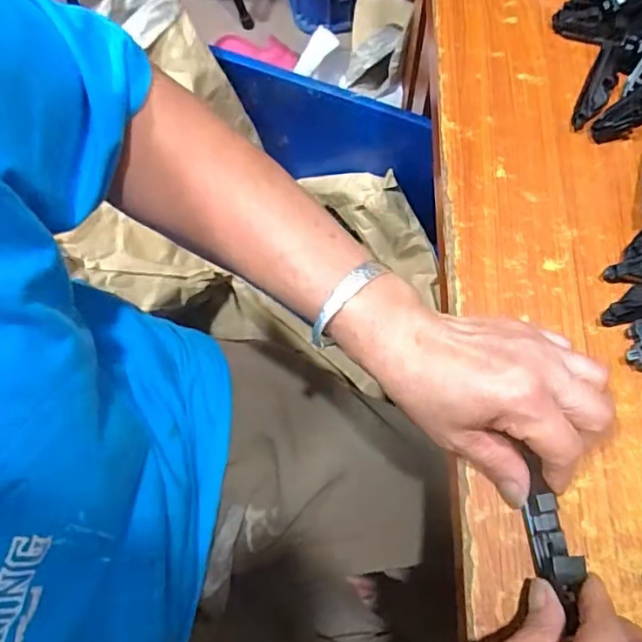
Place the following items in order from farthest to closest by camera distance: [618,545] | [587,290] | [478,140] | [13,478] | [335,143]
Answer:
[335,143], [478,140], [587,290], [618,545], [13,478]

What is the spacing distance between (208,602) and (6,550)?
204 mm

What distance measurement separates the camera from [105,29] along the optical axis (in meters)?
0.30

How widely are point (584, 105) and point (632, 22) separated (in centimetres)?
8.4

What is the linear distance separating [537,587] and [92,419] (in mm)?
239

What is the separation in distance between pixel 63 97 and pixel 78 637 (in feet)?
0.83

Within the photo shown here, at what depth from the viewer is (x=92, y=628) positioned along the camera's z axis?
0.29 metres

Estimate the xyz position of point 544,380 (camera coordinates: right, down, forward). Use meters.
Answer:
(0.115, 0.031, 0.275)

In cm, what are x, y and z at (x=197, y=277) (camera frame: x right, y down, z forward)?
(-13.0, -4.7, 63.8)

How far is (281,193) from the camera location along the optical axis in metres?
0.32

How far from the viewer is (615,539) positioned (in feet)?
1.00

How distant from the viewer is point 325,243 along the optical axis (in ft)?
1.04

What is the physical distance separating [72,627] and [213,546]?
5.02 inches

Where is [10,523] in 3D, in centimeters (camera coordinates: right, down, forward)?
(-12.3, 8.2, 24.6)

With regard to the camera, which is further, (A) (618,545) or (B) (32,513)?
(A) (618,545)

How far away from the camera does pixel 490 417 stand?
0.28 metres

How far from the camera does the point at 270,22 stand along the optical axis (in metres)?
1.27

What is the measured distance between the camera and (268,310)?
0.69 metres

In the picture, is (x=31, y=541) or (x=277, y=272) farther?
(x=277, y=272)

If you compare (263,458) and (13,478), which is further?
(263,458)

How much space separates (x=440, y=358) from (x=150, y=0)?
0.64 metres

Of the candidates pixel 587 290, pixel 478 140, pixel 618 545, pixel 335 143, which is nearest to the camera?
pixel 618 545

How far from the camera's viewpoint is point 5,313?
241 mm
